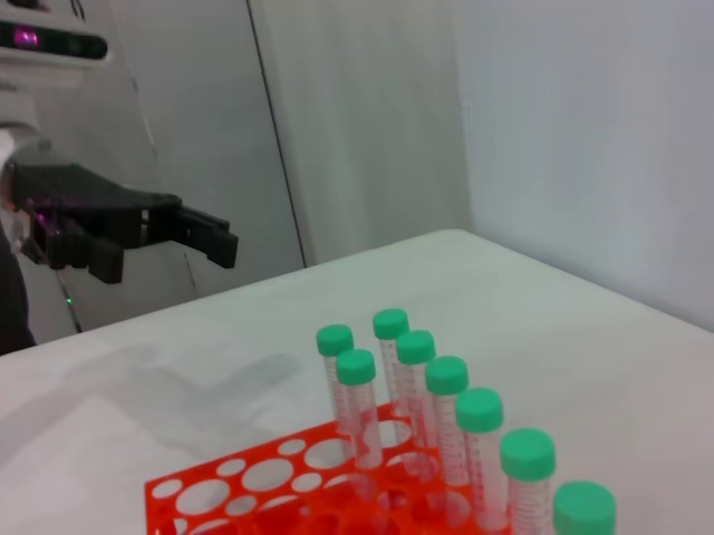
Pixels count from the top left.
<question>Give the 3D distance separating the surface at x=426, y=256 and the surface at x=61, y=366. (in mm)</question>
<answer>Approx. 452 millimetres</answer>
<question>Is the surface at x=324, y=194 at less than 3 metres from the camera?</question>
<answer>Yes</answer>
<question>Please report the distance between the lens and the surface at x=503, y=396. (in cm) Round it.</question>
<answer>Approx. 54 centimetres</answer>
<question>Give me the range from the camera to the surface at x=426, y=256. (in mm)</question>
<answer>Approx. 879 millimetres</answer>
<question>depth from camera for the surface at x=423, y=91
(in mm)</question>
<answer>Approx. 1224 millimetres</answer>
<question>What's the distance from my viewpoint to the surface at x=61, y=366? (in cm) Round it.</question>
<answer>Approx. 76 centimetres</answer>
